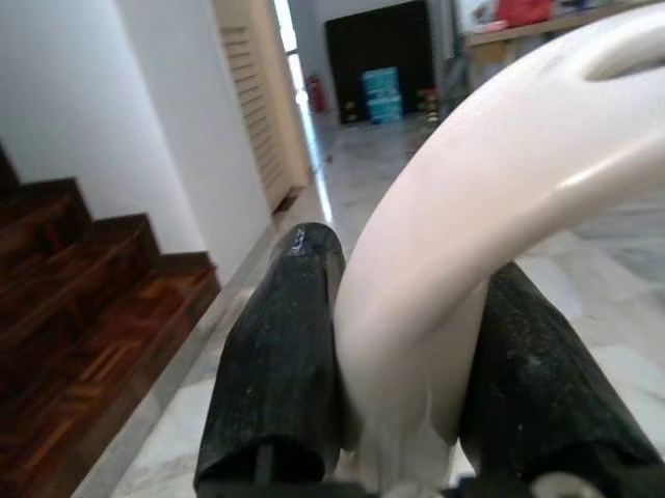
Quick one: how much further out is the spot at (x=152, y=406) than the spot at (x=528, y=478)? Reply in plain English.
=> Behind the spot at (x=528, y=478), at a greater camera distance, sits the spot at (x=152, y=406), by 0.989 m.
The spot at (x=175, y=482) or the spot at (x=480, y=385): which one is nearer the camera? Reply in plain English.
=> Of the spot at (x=175, y=482) and the spot at (x=480, y=385), the one in front from the camera's view is the spot at (x=480, y=385).
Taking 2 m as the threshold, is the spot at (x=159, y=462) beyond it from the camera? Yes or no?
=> No.
